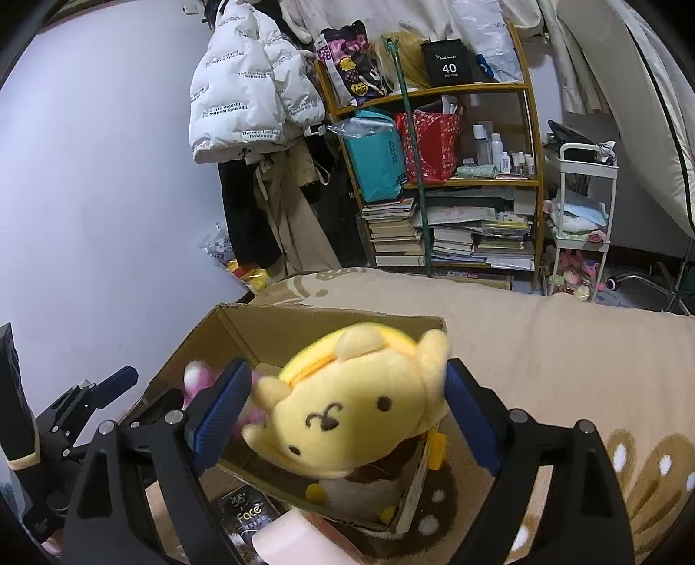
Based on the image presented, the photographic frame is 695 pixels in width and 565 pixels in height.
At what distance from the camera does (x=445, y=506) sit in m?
0.155

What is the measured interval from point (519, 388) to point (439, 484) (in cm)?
12.7

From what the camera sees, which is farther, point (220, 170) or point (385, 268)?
point (385, 268)

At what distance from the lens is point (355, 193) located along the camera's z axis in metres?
0.986

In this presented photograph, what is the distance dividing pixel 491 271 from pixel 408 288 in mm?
711

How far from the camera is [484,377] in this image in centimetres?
24.9

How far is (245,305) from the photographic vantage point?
26.4 cm

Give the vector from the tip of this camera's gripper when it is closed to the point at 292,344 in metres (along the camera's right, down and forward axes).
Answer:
(-0.057, 0.022, 0.145)

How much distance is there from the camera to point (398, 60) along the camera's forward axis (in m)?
0.616

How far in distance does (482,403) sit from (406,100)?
879 millimetres

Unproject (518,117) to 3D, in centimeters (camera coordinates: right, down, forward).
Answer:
(66.3, -66.0, 71.6)

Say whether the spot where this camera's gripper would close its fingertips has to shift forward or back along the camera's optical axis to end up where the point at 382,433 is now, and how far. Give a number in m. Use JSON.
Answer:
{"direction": "back", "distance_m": 0.032}

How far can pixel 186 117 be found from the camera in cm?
87.2

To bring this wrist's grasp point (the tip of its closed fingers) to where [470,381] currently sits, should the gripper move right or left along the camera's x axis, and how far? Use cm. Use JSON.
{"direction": "right", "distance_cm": 4.4}

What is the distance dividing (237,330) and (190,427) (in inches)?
10.06

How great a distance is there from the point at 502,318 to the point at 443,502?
23.6cm

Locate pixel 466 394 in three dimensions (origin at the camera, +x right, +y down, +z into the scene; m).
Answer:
(0.042, 0.037, 0.082)

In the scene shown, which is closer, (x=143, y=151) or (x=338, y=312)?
(x=338, y=312)

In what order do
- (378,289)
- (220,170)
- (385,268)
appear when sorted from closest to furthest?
1. (378,289)
2. (220,170)
3. (385,268)

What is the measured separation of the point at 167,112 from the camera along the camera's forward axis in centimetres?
78.9

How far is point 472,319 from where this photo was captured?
32.2 cm

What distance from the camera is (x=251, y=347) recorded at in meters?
0.320

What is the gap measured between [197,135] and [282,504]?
2.712 feet

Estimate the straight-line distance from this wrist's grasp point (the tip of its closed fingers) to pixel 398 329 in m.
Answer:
0.081

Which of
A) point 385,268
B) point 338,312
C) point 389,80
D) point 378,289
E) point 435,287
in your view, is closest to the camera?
point 338,312

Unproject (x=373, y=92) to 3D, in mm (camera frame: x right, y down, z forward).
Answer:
(94, -683, 748)

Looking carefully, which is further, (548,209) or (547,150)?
(548,209)
